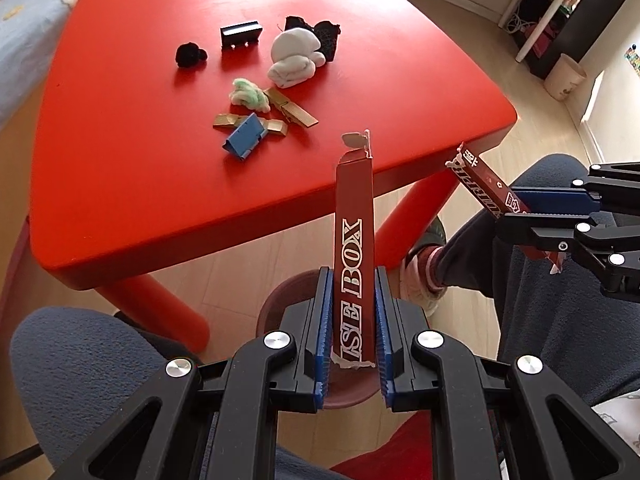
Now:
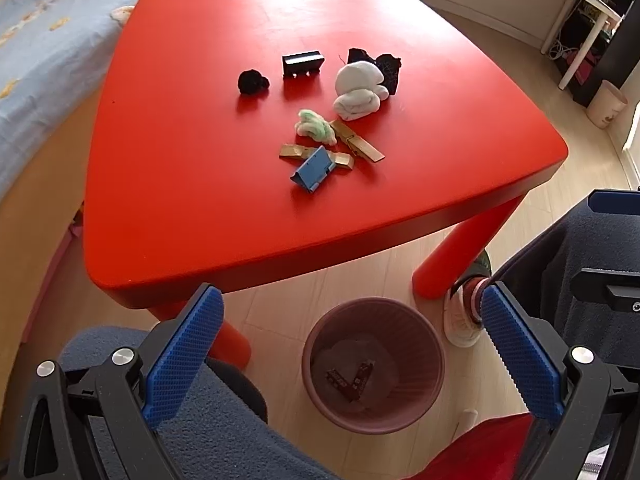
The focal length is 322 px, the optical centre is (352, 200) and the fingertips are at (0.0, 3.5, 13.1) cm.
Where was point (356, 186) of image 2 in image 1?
[289, 152]
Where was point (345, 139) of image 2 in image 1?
[279, 105]
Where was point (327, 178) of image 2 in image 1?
[259, 145]
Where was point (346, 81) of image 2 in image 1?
[281, 48]
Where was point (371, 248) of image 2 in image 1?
[308, 215]
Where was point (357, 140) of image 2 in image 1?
[291, 106]
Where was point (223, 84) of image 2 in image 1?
[164, 59]
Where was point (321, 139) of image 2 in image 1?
[254, 106]
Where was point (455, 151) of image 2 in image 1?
[395, 115]
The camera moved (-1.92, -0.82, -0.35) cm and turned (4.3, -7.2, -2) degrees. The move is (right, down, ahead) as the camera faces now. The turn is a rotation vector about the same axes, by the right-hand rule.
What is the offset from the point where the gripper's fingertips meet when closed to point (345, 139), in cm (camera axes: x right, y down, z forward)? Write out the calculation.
Same point in image 1: (279, 105)
Lens distortion: too large to triangulate
Depth by eye: about 26.5 cm
Right of the camera = (x - centre x) * depth / focal length = (345 - 352) * 26.5 / 322 = -0.6 cm
Down from the camera = (y - centre y) * depth / focal length = (139 - 200) * 26.5 / 322 = -5.0 cm
Offset = (right, down, depth) - fingertips = (-0.6, -5.0, 26.5) - (0.0, 3.5, 13.1) = (-0.6, -8.5, 13.4) cm
Would the fingertips close on that exact spot? no
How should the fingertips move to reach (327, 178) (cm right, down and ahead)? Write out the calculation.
Same point in image 1: (259, 145)
Lens distortion: too large to triangulate
Depth by eye: about 24.5 cm
Right of the camera = (x - centre x) * depth / focal length = (327 - 352) * 24.5 / 322 = -1.9 cm
Down from the camera = (y - centre y) * depth / focal length = (178 - 200) * 24.5 / 322 = -1.7 cm
Offset = (right, down, depth) - fingertips = (-1.9, -1.7, 24.5) - (0.0, 3.5, 13.1) = (-1.9, -5.2, 11.4) cm
Would the fingertips close on that exact spot? no
